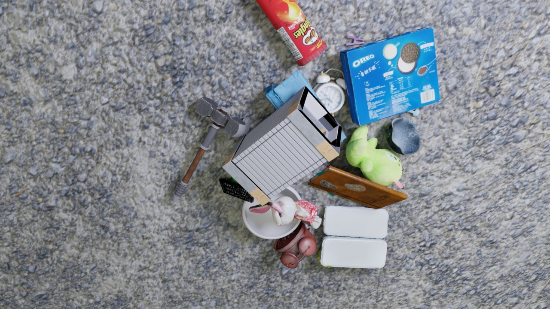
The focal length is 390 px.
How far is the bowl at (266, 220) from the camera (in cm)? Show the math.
Edges: (242, 220), (299, 220)
Physical size: about 16.6 cm
Size in pixels = 299 - 242 = 57 px
Depth = focal length * physical size / size in pixels = 390 * 16.6 / 57 = 113.6 cm
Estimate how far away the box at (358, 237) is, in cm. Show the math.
Edges: (321, 243), (387, 243)
Physical size: about 19.9 cm
Size in pixels = 387 - 321 = 66 px
Depth = focal length * physical size / size in pixels = 390 * 19.9 / 66 = 117.6 cm
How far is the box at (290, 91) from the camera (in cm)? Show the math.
Edges: (293, 72), (342, 142)
Physical size: about 22.8 cm
Size in pixels = sqrt((342 - 293)^2 + (142 - 72)^2) = 85 px
Depth = focal length * physical size / size in pixels = 390 * 22.8 / 85 = 104.6 cm
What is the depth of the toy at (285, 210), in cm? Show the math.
Edges: (249, 208), (317, 213)
Physical size: about 18.4 cm
Size in pixels = sqrt((317 - 249)^2 + (213 - 208)^2) = 68 px
Depth = focal length * physical size / size in pixels = 390 * 18.4 / 68 = 105.5 cm
